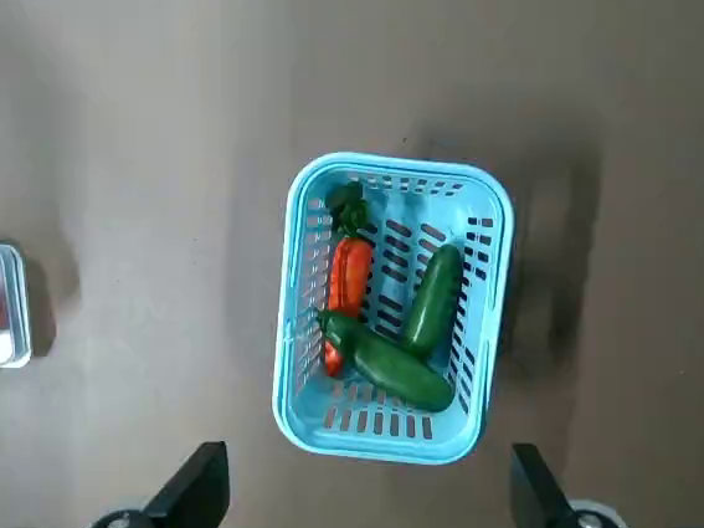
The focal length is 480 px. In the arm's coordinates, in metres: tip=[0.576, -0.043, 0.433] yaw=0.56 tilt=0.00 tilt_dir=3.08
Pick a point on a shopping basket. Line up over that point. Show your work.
Shopping basket: at (298, 290)
Going straight down, the gripper lands at: (394, 284)
Offset right in the picture: about -0.086 m
Offset up in the picture: about 0.013 m
Picture right, in the arm's axes = (cos(yaw), sin(yaw)) = (cos(0.56), sin(0.56)) = (0.847, 0.531)
Picture up, in the arm's axes = (-sin(yaw), cos(yaw)) = (-0.531, 0.847)
Move = offset right * picture right + offset up * picture up = -0.086 * (0.847, 0.531) + 0.013 * (-0.531, 0.847) = (-0.080, -0.035) m
New position = tip + move = (0.576, -0.043) + (-0.080, -0.035) = (0.496, -0.078) m
Distance to move = sqrt((-0.080)^2 + (-0.035)^2) = 0.087 m
Lined up already (within 0.02 m)? 0.087 >= 0.02, so no
